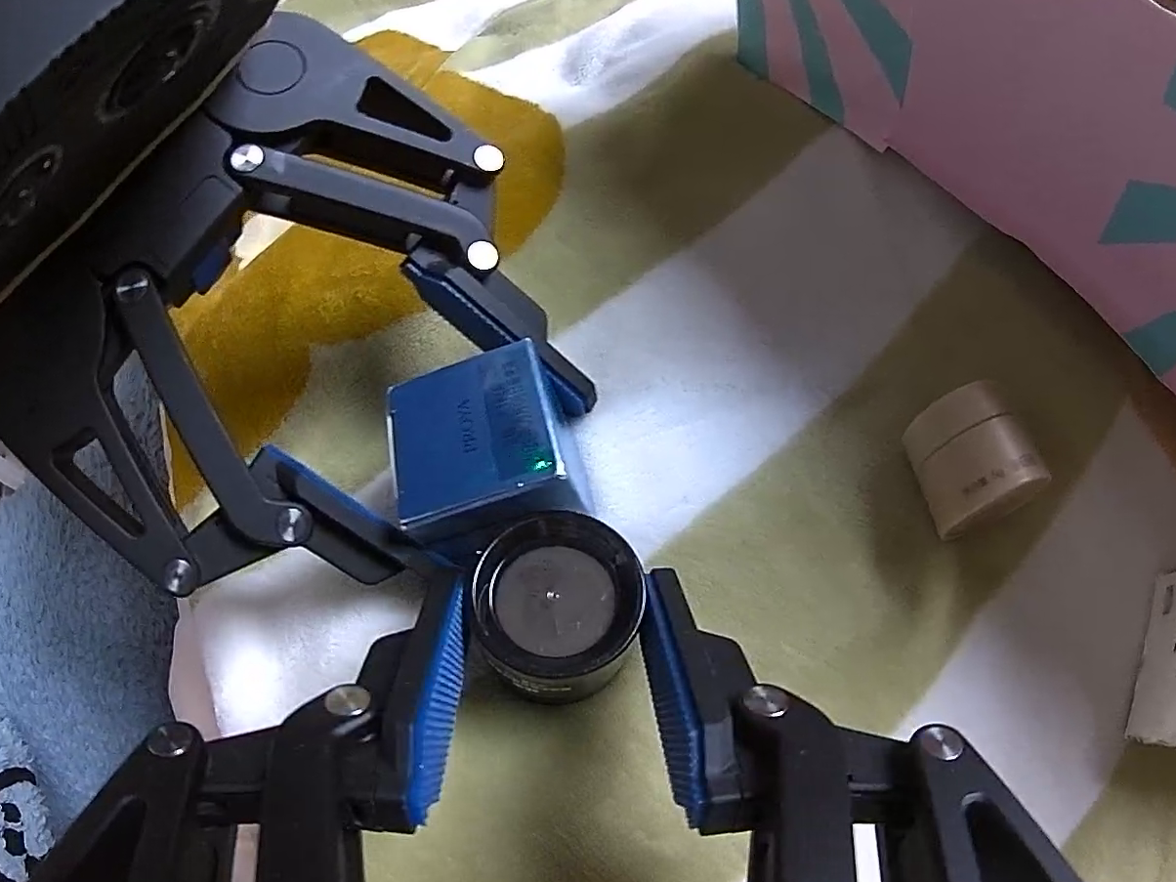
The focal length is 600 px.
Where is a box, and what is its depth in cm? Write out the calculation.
Pixel: (482, 445)
Edges: (396, 485), (566, 420)
Apparent span = √((566 - 396)² + (485 - 420)²) = 182 px
Actual span ≈ 3.6 cm
Depth = focal length · actual span / apparent span = 600 · 3.6 / 182 = 11.9 cm
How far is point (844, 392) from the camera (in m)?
0.142
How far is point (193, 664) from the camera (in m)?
0.140
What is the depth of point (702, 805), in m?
0.063
